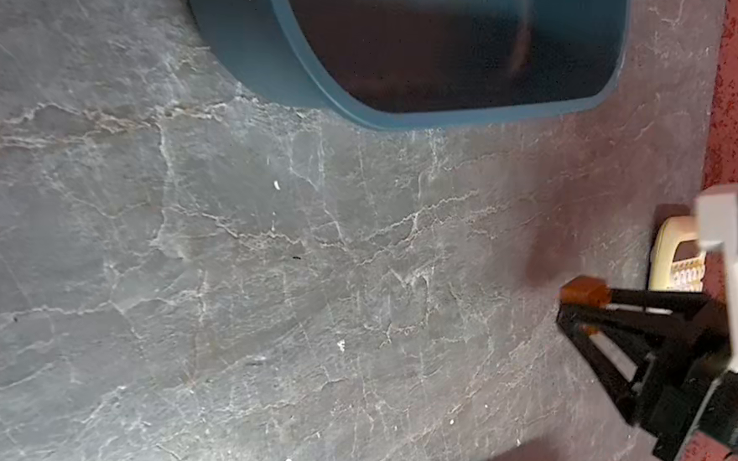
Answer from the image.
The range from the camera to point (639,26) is 490 millimetres.
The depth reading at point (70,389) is 195 millimetres.
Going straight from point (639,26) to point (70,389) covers 495 millimetres.
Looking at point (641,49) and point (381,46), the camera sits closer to point (381,46).
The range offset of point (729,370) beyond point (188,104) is 66 millimetres.
